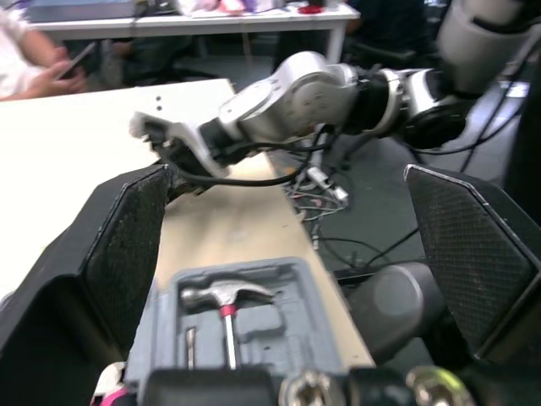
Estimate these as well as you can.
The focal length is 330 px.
the spot at pixel x=392, y=319 distance from viewpoint (m) = 0.436
depth gap the spot at pixel x=344, y=304 vs the spot at pixel x=142, y=199 (m) = 0.205
the spot at pixel x=321, y=108 camera range (m) = 0.322
estimated 3D distance, the spot at pixel x=142, y=199 to the spot at pixel x=321, y=108 (m) = 0.271
the spot at pixel x=104, y=227 depth from viewpoint (m) = 0.062
true distance the spot at pixel x=392, y=319 to the spot at pixel x=104, y=227 (m) = 0.445
camera-to-spot at pixel x=276, y=255 distance (m) = 0.329
the spot at pixel x=209, y=167 depth (m) = 0.334
